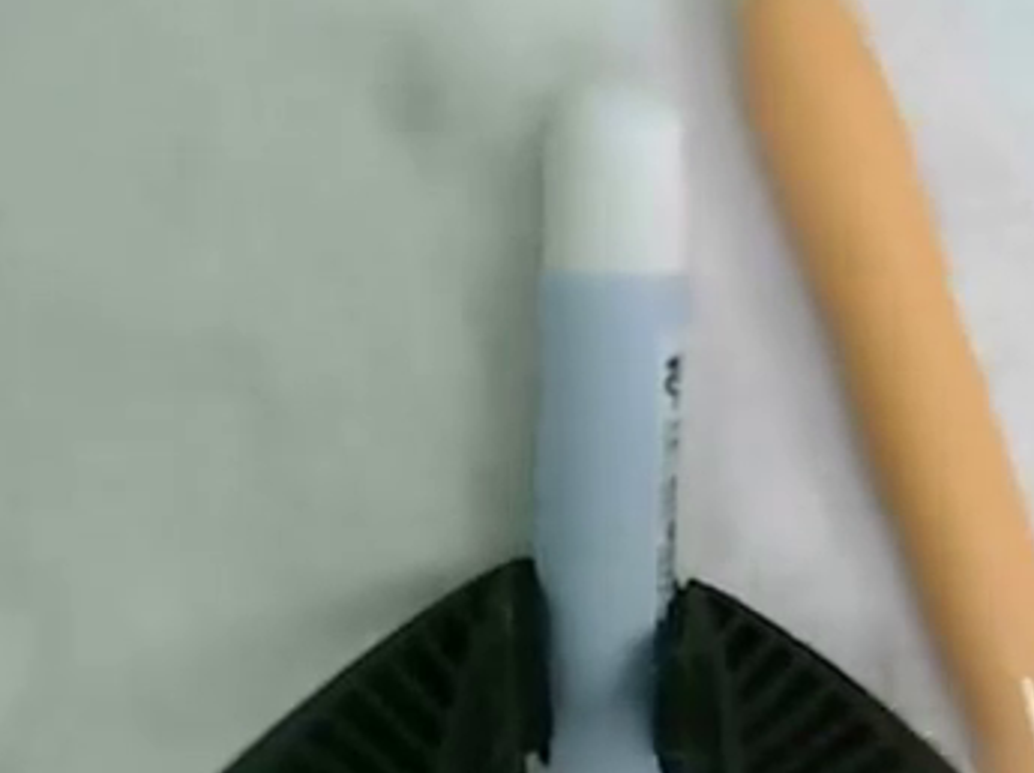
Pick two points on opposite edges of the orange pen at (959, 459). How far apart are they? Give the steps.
Physical size: about 1.2 cm
Opposite edges: (876, 487), (1005, 445)
Apparent size = sqrt((1005 - 876)^2 + (487 - 445)^2) = 136 px
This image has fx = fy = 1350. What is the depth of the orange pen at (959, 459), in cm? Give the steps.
Distance = focal length * physical size / apparent size = 1350 * 1.2 / 136 = 11.9 cm
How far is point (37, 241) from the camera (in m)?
0.112
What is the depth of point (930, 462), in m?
0.116
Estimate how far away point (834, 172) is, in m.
0.111
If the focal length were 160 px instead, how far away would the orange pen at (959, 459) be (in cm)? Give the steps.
Distance = focal length * physical size / apparent size = 160 * 1.2 / 136 = 1.4 cm
